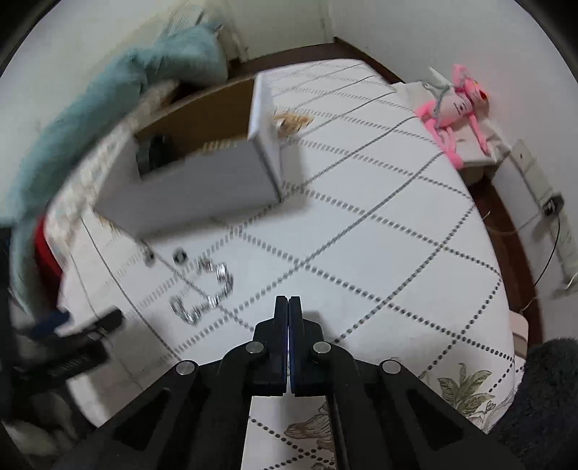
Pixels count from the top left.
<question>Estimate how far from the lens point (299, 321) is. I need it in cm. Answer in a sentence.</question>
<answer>From the lens, point (299, 321) is about 9.6 centimeters away.</answer>
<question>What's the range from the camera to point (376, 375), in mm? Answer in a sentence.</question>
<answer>In this image, the depth of point (376, 375) is roughly 64 millimeters.</answer>
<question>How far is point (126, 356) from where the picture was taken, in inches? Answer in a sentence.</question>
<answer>The depth of point (126, 356) is 6.0 inches.</answer>
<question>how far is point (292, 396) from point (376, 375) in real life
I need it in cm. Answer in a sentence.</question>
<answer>Measured in 3D, the distance from point (376, 375) to point (292, 396) is 8.0 centimeters.</answer>
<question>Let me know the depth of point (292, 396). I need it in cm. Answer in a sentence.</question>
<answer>The depth of point (292, 396) is 11.9 centimeters.</answer>
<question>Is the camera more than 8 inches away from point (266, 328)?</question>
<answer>No</answer>
